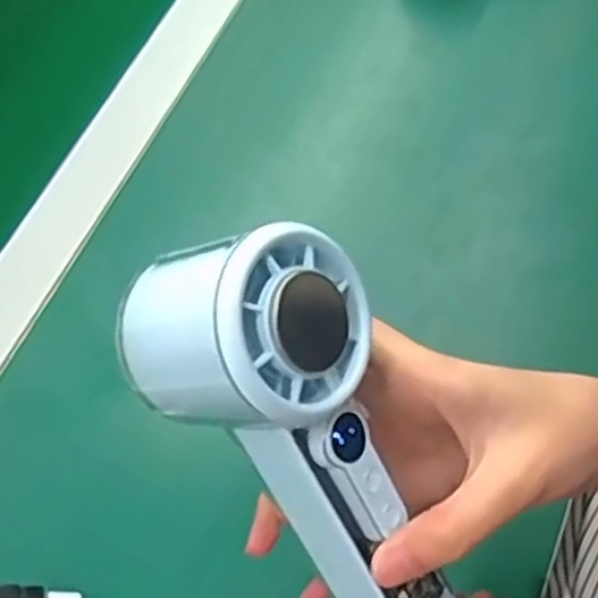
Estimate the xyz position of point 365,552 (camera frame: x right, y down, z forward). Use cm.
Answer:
(2.2, 8.2, 26.9)

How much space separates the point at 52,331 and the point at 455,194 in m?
0.236

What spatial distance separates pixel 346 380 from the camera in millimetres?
251

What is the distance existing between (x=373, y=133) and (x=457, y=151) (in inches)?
2.05

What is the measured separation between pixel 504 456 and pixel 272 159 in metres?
0.292

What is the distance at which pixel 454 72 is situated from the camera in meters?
0.549

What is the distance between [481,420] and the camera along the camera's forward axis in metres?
0.274

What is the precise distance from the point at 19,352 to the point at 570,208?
31.0 centimetres

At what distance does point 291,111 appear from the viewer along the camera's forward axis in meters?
0.532

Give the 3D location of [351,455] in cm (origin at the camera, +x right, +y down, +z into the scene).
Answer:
(1.7, 4.9, 25.8)

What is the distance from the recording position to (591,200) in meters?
0.479

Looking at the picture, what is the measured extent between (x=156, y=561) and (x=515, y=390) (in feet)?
0.842

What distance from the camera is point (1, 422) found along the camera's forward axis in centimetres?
44.2

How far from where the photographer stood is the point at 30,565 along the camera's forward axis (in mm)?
433

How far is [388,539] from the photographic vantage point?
10.35 inches

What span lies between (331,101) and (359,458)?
320mm

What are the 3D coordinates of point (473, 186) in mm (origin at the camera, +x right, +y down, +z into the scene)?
(105, -67, 495)

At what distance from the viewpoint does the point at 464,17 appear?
585 mm
